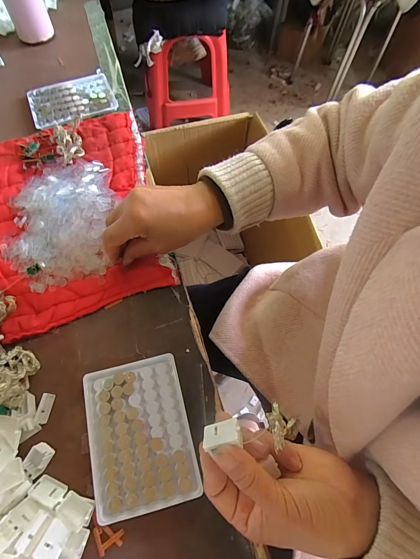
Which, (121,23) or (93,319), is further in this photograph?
(121,23)

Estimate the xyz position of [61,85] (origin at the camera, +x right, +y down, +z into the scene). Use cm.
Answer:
(-24.7, -32.2, 49.6)

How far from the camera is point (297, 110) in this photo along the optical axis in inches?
63.24

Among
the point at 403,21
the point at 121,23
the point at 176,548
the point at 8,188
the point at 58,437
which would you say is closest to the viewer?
the point at 176,548

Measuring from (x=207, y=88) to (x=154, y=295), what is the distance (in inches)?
64.88

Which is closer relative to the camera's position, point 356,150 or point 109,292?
point 356,150

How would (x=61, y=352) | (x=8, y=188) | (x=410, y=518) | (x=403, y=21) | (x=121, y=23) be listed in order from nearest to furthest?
(x=410, y=518)
(x=61, y=352)
(x=8, y=188)
(x=403, y=21)
(x=121, y=23)

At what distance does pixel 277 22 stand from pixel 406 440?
206.7 centimetres

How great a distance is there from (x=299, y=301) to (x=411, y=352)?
0.232 meters

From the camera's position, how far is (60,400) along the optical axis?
29.4 centimetres

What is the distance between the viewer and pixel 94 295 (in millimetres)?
336

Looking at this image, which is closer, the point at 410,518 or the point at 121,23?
the point at 410,518

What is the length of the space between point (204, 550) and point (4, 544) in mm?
156

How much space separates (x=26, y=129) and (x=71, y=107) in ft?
0.253

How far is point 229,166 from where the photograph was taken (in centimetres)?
31.7

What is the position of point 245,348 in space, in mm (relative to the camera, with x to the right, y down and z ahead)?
(47, 95, 411)

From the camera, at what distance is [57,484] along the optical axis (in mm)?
255

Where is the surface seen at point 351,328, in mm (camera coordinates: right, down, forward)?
(97, 34, 213)

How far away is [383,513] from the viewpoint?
20.6cm

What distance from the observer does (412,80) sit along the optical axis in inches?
10.07

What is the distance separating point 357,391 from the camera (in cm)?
20.5

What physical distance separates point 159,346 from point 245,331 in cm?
14.8

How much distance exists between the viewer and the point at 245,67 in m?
1.708
